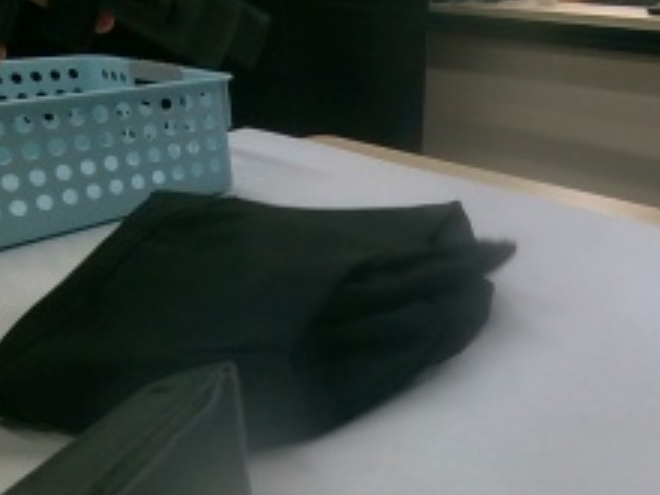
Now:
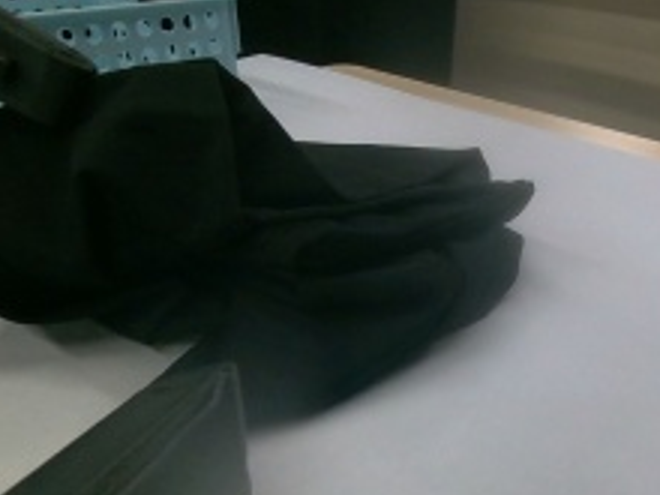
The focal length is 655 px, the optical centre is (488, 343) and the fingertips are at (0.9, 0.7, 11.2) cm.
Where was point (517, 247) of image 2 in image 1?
[488, 293]
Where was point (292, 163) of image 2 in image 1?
[288, 221]
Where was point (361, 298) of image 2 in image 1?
[353, 336]
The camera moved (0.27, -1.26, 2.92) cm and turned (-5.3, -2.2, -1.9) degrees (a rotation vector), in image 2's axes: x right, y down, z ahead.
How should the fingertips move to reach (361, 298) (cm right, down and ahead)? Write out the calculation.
Same point in image 1: (353, 336)
Lens distortion: small
Corrected for the turn = (353, 336) rotated by (5.3, 2.2, 1.9) degrees = (380, 271)
Parallax in y = 271 - 298 = -27 px
Pixels from centre = 271 - 343 = -72 px
Depth = (focal length * move down - pixels from centre * move ahead) / parallax = (655 * (-1.26) - (-72) * 2.92) / (-27) = (-825.3 - (-210.24)) / (-27) = -615.06 / (-27) = 22.8 cm
Right of the camera = (x - centre x) * depth / focal length = (361 - 488) * 22.8 / 655 = -4.4 cm
Down from the camera = (y - centre y) * depth / focal length = (298 - 343) * 22.8 / 655 = -1.6 cm
Offset = (right, down, depth) - fingertips = (-4.4, -1.6, 22.8) - (0.9, 0.7, 11.2) = (-5.3, -2.3, 11.6) cm
Would closing now pinch that exact spot? no
